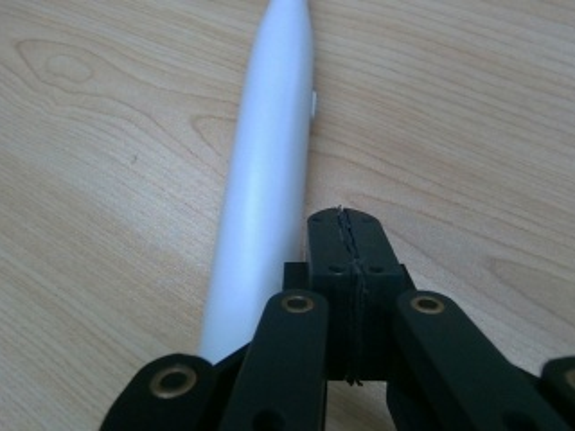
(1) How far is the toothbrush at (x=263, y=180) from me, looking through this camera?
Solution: 122 mm
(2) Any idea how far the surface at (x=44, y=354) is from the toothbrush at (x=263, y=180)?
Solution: 88 mm
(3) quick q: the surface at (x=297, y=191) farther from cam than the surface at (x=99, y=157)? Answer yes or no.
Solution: no
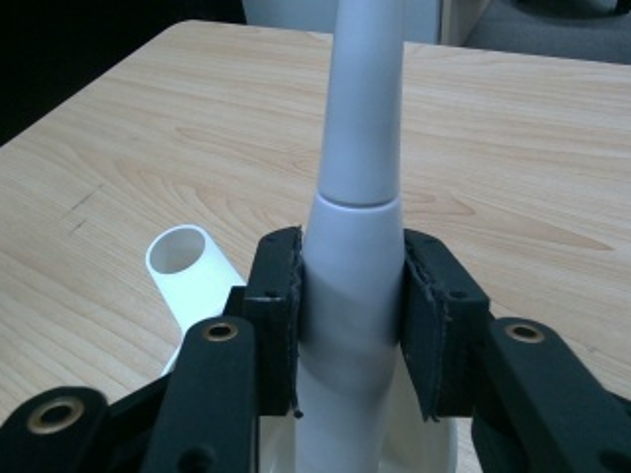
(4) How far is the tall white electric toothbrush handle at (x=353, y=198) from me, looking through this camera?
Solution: 80 mm
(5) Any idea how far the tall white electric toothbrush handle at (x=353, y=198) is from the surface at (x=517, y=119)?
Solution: 274 mm
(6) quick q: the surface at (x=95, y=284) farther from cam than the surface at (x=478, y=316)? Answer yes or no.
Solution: yes
